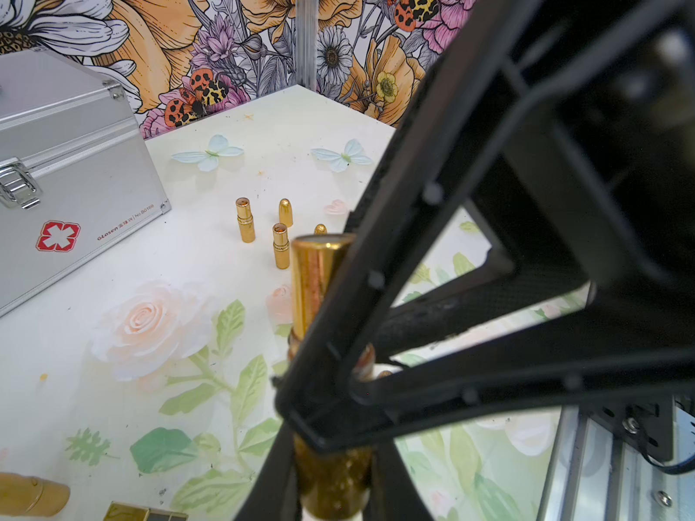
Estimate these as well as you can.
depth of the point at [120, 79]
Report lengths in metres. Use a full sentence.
From the viewpoint of this photo, the point at [120, 79] is 0.478 metres away.
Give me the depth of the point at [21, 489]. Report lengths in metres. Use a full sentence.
From where the picture was taken, the point at [21, 489] is about 0.181 metres away.
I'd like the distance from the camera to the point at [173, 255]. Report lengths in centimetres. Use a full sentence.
The distance from the camera to the point at [173, 255] is 37.0 centimetres.
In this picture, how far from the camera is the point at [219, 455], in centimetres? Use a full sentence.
From where the picture was taken, the point at [219, 455] is about 24.7 centimetres away.
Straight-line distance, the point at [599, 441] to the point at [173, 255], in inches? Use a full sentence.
A string stretched from the point at [599, 441] to the point at [173, 255] would measure 19.5 inches.
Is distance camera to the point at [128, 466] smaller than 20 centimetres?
no
